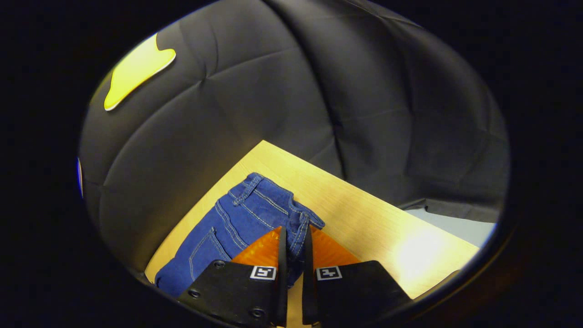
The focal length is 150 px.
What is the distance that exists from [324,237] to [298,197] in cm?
9.5

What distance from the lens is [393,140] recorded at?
1.163ft

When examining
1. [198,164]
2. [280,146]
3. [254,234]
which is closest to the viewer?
[254,234]

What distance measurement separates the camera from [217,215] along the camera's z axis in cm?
19.8

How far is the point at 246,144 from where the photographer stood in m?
0.323

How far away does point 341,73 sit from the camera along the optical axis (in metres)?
0.277

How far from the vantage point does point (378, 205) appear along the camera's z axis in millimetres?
149

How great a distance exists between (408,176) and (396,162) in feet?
0.313

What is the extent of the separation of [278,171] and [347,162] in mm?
334

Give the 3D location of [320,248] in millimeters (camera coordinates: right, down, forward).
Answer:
(21, 69, 92)

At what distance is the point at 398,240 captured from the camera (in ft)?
0.349

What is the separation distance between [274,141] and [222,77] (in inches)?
8.78

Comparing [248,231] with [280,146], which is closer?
[248,231]

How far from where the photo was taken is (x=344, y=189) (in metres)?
0.186

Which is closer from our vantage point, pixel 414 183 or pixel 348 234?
pixel 348 234

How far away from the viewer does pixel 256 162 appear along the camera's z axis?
11.82 inches

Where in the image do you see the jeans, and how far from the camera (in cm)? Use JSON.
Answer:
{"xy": [255, 209], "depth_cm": 18.8}

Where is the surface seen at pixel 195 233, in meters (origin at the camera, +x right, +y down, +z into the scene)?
(-0.165, 0.127, 0.182)
